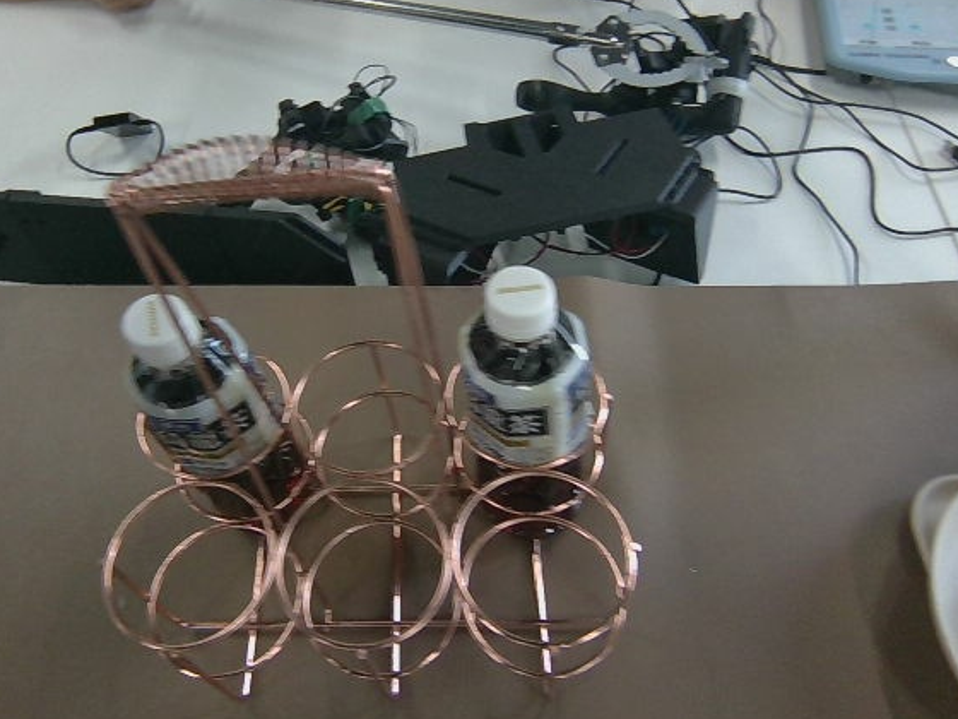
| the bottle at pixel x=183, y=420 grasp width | 5.8 centimetres |
